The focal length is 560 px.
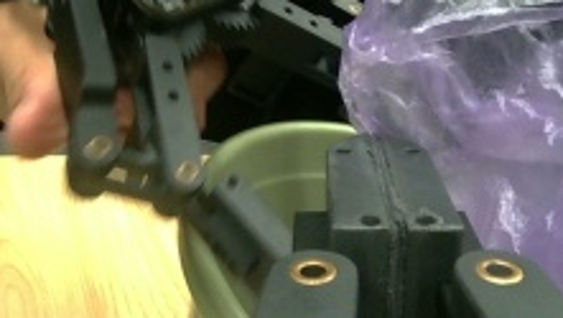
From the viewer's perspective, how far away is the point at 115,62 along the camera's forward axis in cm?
15.5

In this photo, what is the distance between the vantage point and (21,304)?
1.305 feet

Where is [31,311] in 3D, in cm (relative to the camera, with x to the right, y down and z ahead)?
(-16.9, 10.4, 39.5)

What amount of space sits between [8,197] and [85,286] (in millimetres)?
118

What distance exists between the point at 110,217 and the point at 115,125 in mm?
376

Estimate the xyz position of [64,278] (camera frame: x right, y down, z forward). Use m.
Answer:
(-0.159, 0.088, 0.427)

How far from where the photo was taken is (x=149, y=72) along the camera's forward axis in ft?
0.491

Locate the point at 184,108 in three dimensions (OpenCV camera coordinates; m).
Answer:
(-0.026, -0.014, 0.153)

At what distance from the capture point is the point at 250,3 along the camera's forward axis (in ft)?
0.622

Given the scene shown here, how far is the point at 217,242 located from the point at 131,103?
0.045 metres

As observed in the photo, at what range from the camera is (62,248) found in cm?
45.3

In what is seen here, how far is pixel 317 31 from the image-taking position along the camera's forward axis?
7.61 inches

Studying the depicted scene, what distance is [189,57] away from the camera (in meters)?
0.182

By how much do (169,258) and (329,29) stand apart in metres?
0.327

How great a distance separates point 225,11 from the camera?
0.185m

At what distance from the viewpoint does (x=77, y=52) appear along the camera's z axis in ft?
0.474
